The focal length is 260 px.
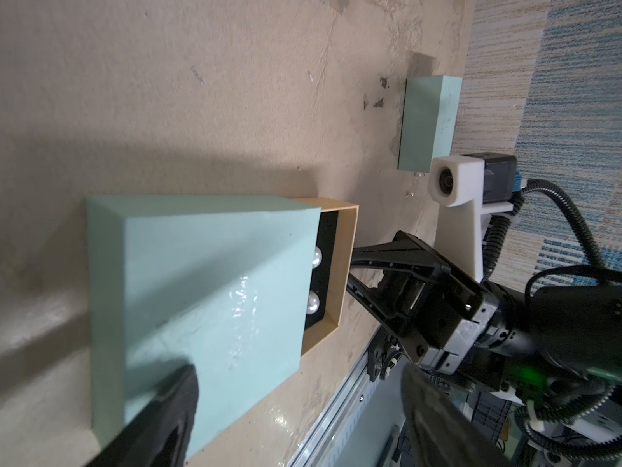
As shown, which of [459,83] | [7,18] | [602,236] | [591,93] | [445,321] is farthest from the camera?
[602,236]

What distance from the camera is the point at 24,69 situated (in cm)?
6.7

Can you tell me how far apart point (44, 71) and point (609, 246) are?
0.738m

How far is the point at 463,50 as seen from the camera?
417 mm

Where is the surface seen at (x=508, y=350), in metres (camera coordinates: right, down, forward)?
(0.150, 0.083, 0.207)

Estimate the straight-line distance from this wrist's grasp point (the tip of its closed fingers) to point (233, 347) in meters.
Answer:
0.029

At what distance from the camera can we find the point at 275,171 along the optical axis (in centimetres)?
14.9

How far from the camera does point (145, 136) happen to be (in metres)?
0.093

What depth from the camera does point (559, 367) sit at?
20.0 cm

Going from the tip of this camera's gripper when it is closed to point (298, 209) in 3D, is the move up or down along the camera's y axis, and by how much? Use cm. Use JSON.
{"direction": "up", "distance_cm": 5.8}

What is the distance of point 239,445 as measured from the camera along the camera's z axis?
0.180 metres

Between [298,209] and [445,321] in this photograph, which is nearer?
[298,209]

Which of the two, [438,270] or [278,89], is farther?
[438,270]

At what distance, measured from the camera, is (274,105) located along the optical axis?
0.451 ft

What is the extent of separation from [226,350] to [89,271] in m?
0.055

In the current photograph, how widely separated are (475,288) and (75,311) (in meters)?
0.225

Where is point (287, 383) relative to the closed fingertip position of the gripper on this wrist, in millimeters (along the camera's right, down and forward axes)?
(-16, 66, 118)

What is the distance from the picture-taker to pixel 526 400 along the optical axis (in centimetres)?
23.4

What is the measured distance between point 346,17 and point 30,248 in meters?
0.198

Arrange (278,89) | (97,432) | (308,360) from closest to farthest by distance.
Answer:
1. (97,432)
2. (278,89)
3. (308,360)

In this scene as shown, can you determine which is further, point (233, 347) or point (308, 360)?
point (308, 360)

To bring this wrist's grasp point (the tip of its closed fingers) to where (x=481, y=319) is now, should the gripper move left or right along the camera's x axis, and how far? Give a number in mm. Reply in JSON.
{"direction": "right", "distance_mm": 121}

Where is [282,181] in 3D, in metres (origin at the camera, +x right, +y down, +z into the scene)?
(-0.018, -0.030, 0.155)

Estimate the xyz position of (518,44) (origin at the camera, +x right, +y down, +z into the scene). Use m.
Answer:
(0.361, -0.308, 0.460)

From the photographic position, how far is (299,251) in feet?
0.407

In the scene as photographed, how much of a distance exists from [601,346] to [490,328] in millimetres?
57

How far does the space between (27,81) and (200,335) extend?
0.281 feet
